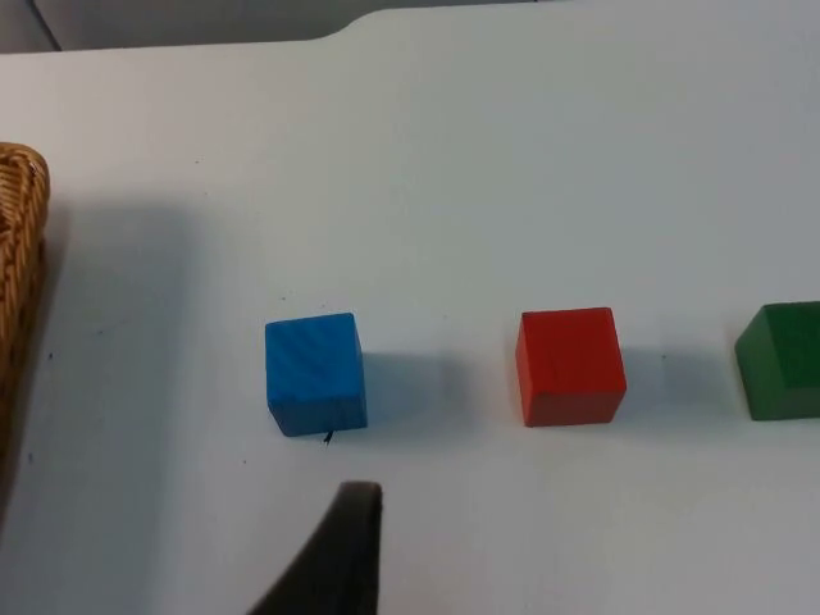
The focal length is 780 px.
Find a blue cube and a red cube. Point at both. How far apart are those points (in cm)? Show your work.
Blue cube: at (315, 373), depth ≈ 40.1 cm
Red cube: at (570, 365), depth ≈ 39.6 cm
Offset across the image ≈ 13.0 cm
Depth offset = 40.1 − 39.6 = 0.5 cm
Total distance = √(offset across the image² + depth offset²) = √(13.0² + 0.5²) = 13.0 cm
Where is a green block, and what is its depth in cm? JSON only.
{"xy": [782, 360], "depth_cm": 39.3}
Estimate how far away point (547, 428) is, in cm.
43.2
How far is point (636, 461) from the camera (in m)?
0.421
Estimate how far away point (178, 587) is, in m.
0.402
